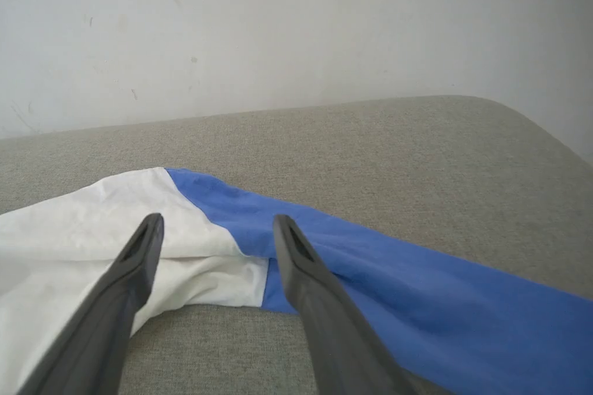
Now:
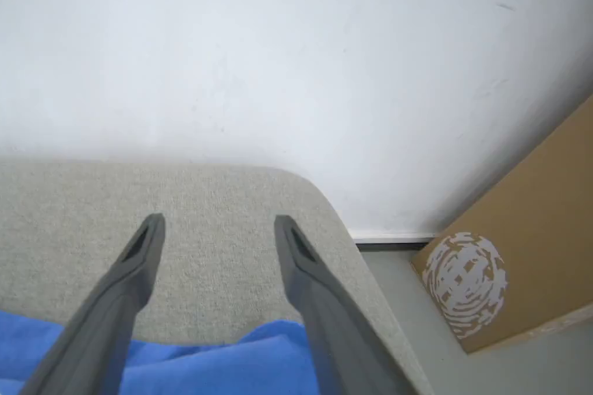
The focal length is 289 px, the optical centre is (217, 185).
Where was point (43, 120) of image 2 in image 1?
[228, 89]
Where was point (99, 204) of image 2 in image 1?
[305, 135]
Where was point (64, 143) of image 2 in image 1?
[242, 109]
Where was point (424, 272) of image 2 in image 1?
out of view
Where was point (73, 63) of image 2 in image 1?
[260, 31]
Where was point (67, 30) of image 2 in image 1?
[259, 1]
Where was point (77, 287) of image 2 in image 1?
[318, 184]
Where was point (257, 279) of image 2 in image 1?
[486, 180]
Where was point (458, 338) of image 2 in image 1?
out of view
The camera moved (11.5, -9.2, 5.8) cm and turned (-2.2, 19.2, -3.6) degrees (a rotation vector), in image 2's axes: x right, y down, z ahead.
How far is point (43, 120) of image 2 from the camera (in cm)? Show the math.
In image 1: (228, 89)
Lens distortion: small
Corrected for the turn = (228, 89) rotated by (2.2, -19.2, 3.6) degrees = (135, 70)
Shift in x = 135 - 43 = 92 px
Pixels from centre = 135 - 217 = -82 px
Depth = (focal length * move right - pixels from centre * move ahead) / shift = (289 * 11.5 - (-82) * 5.8) / 92 = (3323.5 - (-475.6)) / 92 = 3799.1 / 92 = 41.3 cm
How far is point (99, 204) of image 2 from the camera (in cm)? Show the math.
In image 1: (305, 135)
Lens distortion: small
Corrected for the turn = (305, 135) rotated by (2.2, -19.2, 3.6) degrees = (209, 128)
Shift in x = 209 - 99 = 110 px
Pixels from centre = 209 - 217 = -8 px
Depth = (focal length * move right - pixels from centre * move ahead) / shift = (289 * 11.5 - (-8) * 5.8) / 110 = (3323.5 - (-46.4)) / 110 = 3369.9 / 110 = 30.6 cm
